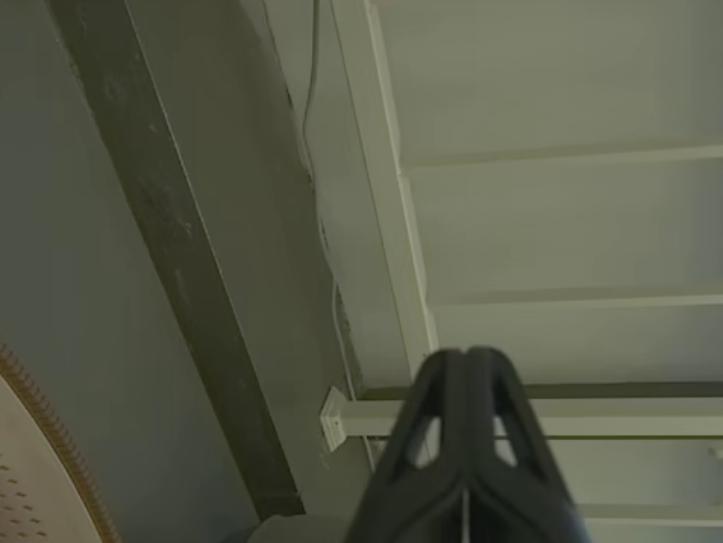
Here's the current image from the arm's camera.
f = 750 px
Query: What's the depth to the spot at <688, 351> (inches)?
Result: From the lens, the spot at <688, 351> is about 42.6 in away.
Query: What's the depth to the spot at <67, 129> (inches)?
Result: From the lens, the spot at <67, 129> is about 28.8 in away.
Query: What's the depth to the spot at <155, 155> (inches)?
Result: From the lens, the spot at <155, 155> is about 30.7 in away.
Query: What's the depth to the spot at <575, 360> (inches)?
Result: From the lens, the spot at <575, 360> is about 45.0 in away.
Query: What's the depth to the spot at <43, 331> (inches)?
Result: From the lens, the spot at <43, 331> is about 26.8 in away.
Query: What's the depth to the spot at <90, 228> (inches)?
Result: From the lens, the spot at <90, 228> is about 29.6 in away.
